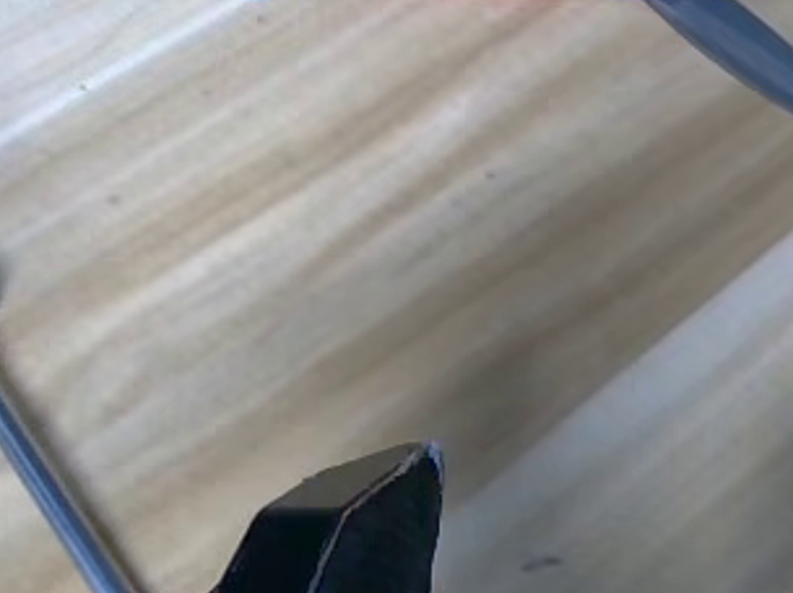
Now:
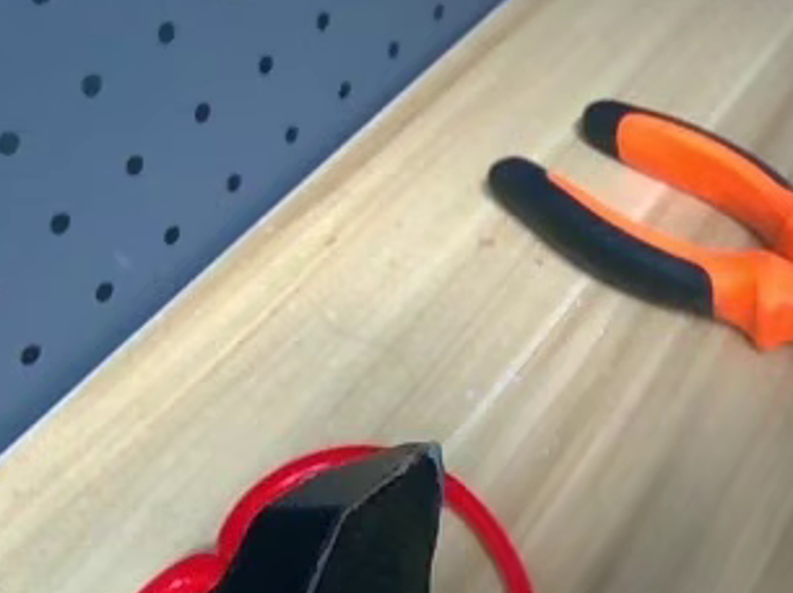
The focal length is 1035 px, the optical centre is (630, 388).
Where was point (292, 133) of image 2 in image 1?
out of view
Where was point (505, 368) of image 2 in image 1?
out of view
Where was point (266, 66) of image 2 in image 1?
out of view
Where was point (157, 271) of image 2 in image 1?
out of view
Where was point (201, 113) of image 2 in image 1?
out of view
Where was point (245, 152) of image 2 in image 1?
out of view
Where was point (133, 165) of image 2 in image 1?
out of view
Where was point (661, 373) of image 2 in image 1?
out of view
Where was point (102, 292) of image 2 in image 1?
out of view
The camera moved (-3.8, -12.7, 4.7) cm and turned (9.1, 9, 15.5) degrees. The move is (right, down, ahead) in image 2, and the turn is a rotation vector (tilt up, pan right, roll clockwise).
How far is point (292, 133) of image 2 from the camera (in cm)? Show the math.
Match in image 1: out of view, so can't triangulate
Depth by eye ≈ 31.1 cm
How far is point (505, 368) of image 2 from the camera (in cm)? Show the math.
Match in image 1: out of view, so can't triangulate
Depth by eye ≈ 26.4 cm
